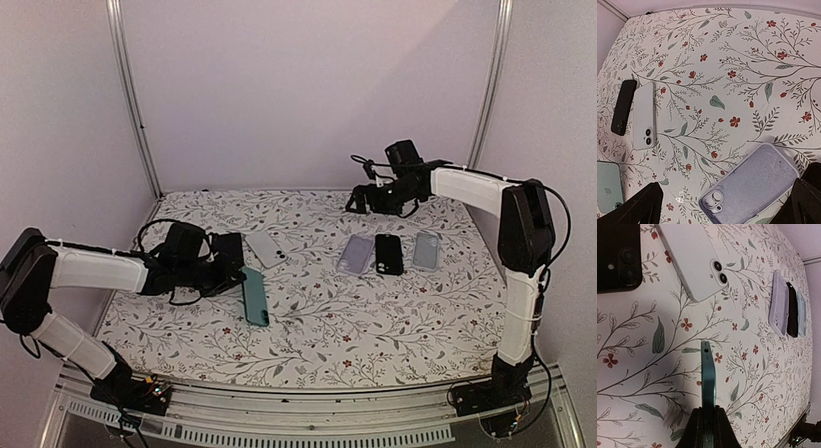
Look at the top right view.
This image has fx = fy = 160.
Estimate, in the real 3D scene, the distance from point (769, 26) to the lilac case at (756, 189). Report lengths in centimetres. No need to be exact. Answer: About 28 cm, straight-line.
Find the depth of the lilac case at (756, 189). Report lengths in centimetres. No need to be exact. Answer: 20 cm.
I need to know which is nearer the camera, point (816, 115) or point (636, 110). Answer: Point (816, 115) is closest.
